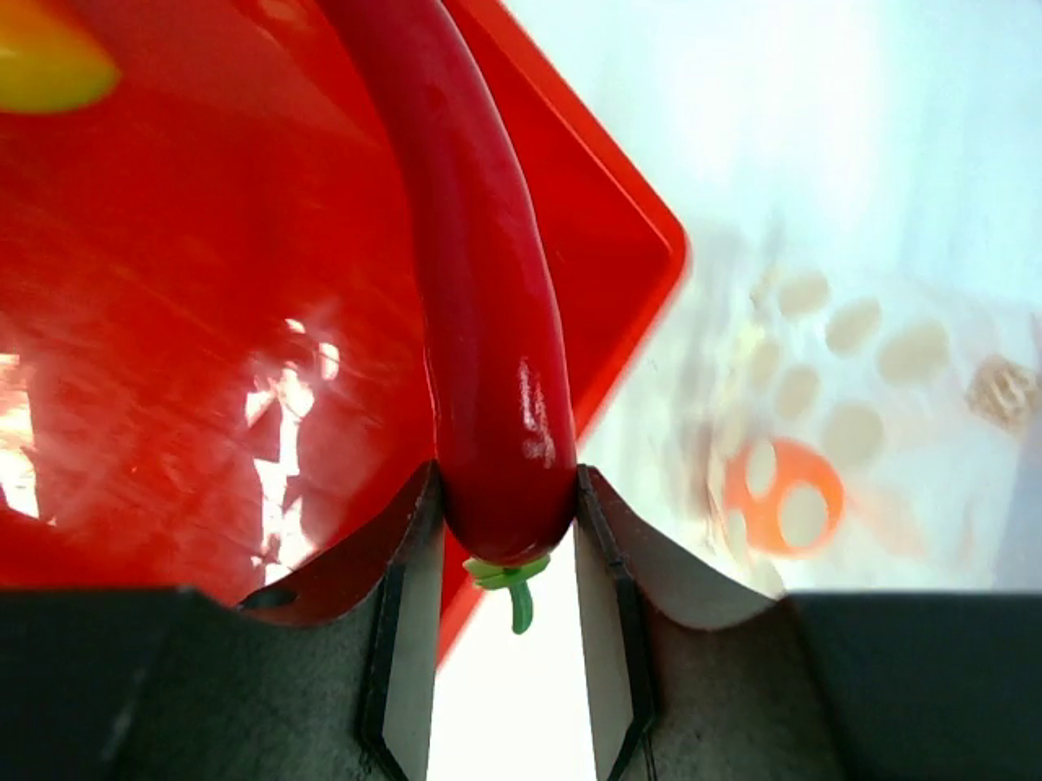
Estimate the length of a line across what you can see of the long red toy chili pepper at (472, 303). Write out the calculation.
Real size ≈ 2.6 cm
Endpoints: (425, 315), (551, 285)
Size in pixels = √((551 - 425)² + (315 - 285)²) = 130 px
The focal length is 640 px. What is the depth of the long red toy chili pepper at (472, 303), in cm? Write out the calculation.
Distance from the camera = focal length · real size / size in pixels = 640 · 2.6 / 130 = 12.8 cm
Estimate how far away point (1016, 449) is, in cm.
66.9
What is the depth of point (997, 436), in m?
0.640
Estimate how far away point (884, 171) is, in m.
0.477
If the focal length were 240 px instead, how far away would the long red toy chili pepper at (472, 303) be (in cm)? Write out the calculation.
Distance from the camera = focal length · real size / size in pixels = 240 · 2.6 / 130 = 4.8 cm
